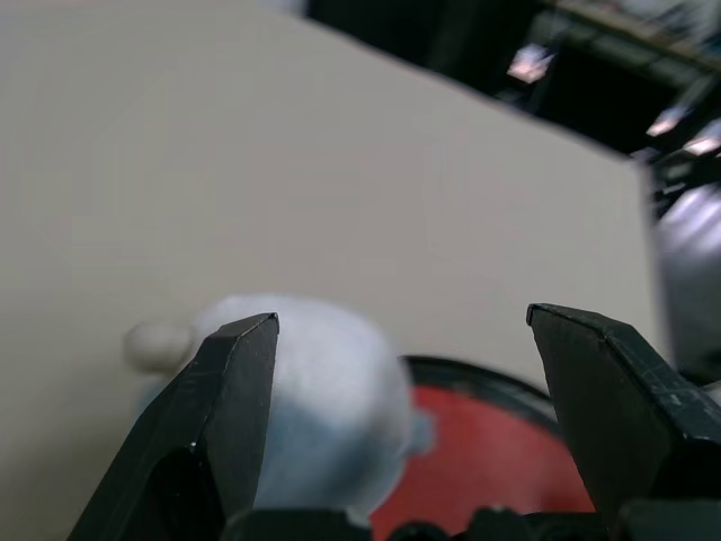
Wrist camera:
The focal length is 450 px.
Input: From the camera, how far is the surface at column 669, row 380?
Output: Around 67 millimeters.
Input: The surface at column 554, row 375 vs the surface at column 671, row 410: is the first one nearer the camera?
Output: No.
Input: Which is the far one, the surface at column 601, row 500 or the surface at column 540, row 336?
Output: The surface at column 540, row 336.
